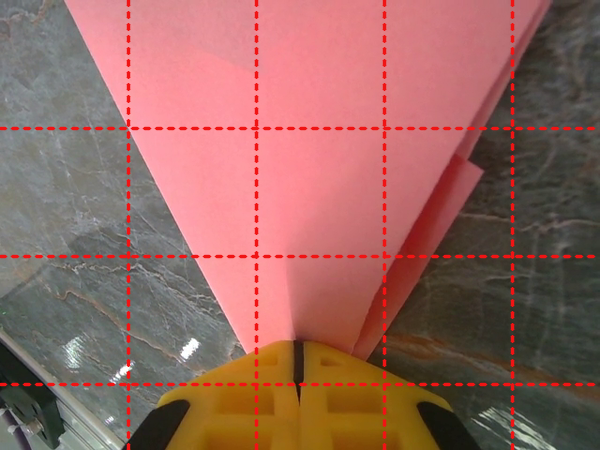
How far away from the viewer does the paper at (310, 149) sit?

6.6 cm

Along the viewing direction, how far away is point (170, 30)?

7.0 cm

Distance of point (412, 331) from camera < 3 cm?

no

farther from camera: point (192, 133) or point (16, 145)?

point (16, 145)

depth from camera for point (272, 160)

7.1 cm

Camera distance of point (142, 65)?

7.9 cm

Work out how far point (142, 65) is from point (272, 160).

3.7 cm

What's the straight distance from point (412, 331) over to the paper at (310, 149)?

4.1 cm

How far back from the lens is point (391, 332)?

7.6 cm

